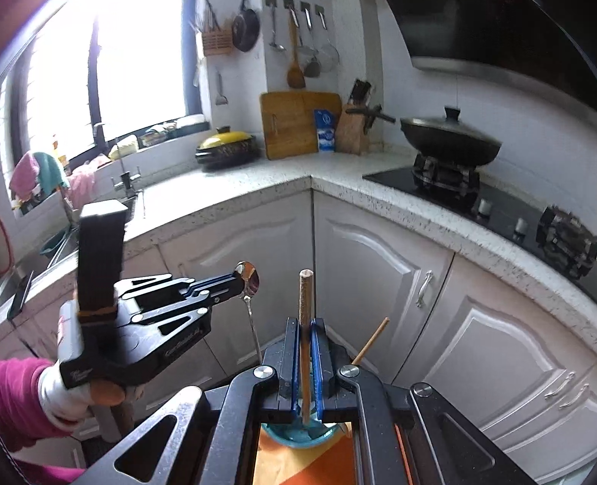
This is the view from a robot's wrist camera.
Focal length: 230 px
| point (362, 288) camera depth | 68 centimeters |
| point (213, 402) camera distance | 6 centimeters |
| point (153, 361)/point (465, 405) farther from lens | point (465, 405) |
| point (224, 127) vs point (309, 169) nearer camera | point (309, 169) |
